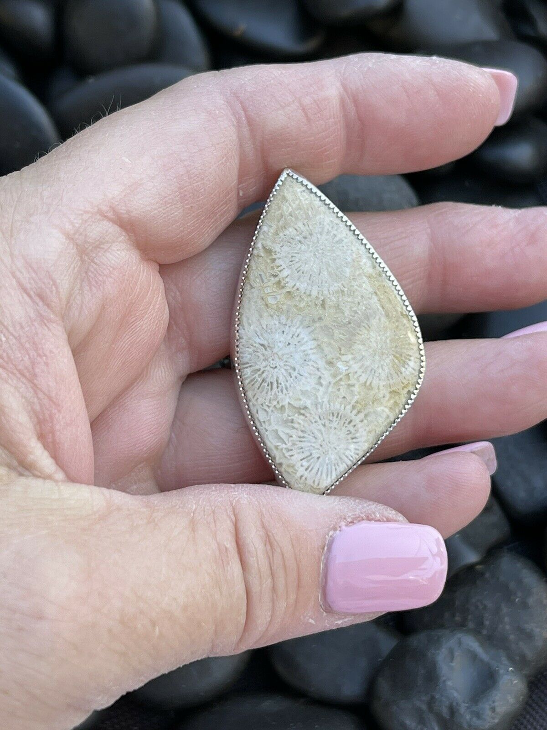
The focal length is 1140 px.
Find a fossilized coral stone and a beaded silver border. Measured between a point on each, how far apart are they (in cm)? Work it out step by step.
Fossilized coral stone: pixel (320, 341), depth ≈ 15.8 cm
Beaded silver border: pixel (239, 308), depth ≈ 16.2 cm
Gap across the image ≈ 1.2 cm
Depth gap = 16.2 - 15.8 = 0.4 cm
Straight-line distance = sqrt(gap across the image^2 + depth gap^2) = sqrt(1.2^2 + 0.4^2) = 1.3 cm
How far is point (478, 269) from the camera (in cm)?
17.7
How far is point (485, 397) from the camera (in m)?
0.17
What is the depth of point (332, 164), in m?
0.17
